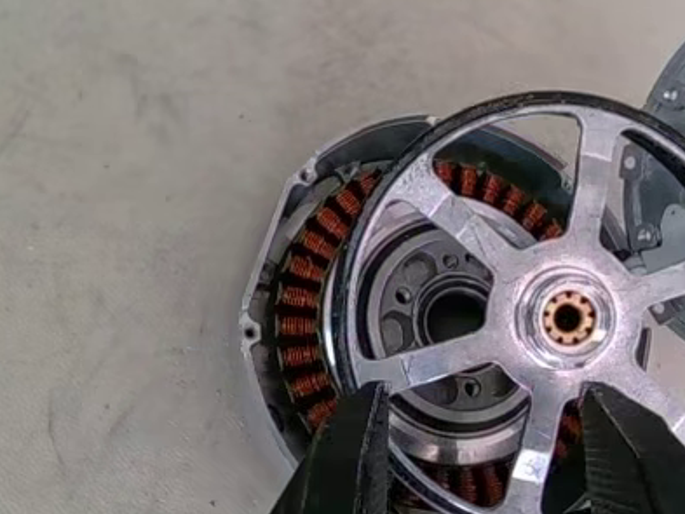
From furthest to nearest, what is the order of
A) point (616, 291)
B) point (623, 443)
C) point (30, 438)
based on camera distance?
1. point (30, 438)
2. point (616, 291)
3. point (623, 443)

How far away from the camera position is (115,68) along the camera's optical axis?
0.578ft

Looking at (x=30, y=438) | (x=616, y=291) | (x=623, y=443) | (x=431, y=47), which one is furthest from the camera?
(x=431, y=47)

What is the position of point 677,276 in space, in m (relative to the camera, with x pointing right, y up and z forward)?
(0.056, -0.003, 0.111)

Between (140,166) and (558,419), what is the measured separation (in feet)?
0.38

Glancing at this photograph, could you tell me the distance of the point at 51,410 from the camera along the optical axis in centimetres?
15.0

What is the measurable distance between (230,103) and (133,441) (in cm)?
8.6

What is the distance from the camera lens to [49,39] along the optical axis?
174mm

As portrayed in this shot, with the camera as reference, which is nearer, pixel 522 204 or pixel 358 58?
pixel 522 204

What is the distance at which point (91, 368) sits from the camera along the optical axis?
15.4cm

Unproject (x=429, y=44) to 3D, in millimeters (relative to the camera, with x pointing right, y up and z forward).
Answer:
(26, 62, 205)

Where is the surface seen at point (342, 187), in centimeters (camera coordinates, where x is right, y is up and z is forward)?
(0.0, 1.5, 15.1)

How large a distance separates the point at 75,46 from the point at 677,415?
15.6 centimetres

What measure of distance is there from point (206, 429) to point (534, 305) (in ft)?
0.28

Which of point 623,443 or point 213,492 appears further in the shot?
point 213,492

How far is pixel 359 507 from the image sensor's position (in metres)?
0.07

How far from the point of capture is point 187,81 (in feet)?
0.59

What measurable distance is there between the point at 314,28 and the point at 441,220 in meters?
0.11

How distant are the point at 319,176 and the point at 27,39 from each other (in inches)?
3.12

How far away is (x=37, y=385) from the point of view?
15.1 cm

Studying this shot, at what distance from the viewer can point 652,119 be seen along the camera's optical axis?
10.0 centimetres

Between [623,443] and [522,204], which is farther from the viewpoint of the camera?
[522,204]

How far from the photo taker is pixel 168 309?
16.2cm
